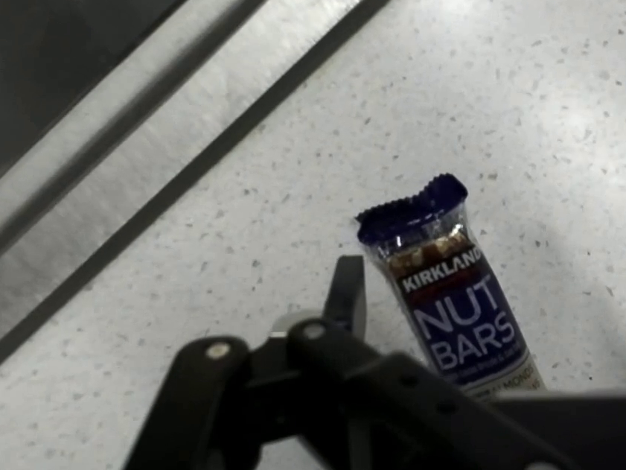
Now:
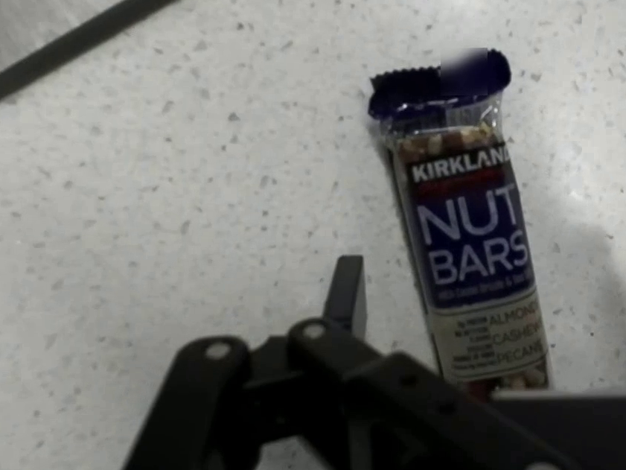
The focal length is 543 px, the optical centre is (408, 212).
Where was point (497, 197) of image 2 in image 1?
[476, 291]
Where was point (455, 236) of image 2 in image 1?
[449, 329]
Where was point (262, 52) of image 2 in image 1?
[268, 208]
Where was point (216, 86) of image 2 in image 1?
[237, 242]
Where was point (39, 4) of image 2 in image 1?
[94, 213]
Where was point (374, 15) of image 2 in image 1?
[350, 158]
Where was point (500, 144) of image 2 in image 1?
[470, 246]
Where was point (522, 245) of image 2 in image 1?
[507, 323]
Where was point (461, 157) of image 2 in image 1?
[440, 265]
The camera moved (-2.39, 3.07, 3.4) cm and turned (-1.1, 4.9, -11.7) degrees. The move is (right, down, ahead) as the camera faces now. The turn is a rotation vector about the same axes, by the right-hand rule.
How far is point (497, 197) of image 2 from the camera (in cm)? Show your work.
In image 1: (476, 291)
Lens distortion: small
With the camera's turn undone = (476, 291) rotated by (1.1, -4.9, 11.7) degrees = (413, 287)
Disparity in y = 287 − 197 = 90 px
Pixels from centre = 287 − 212 = 75 px
Depth = (focal length × move down − pixels from centre × move ahead) / disparity = (543 × 3.07 − 75 × 3.4) / 90 = (1667.01 − 255) / 90 = 1412.01 / 90 = 15.7 cm
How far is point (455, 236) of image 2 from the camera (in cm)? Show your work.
In image 1: (449, 329)
Lens distortion: small
With the camera's turn undone = (449, 329) rotated by (1.1, -4.9, 11.7) degrees = (379, 319)
Disparity in y = 319 − 236 = 83 px
Pixels from centre = 319 − 212 = 107 px
Depth = (focal length × move down − pixels from centre × move ahead) / disparity = (543 × 3.07 − 107 × 3.4) / 83 = (1667.01 − 363.8) / 83 = 1303.21 / 83 = 15.7 cm
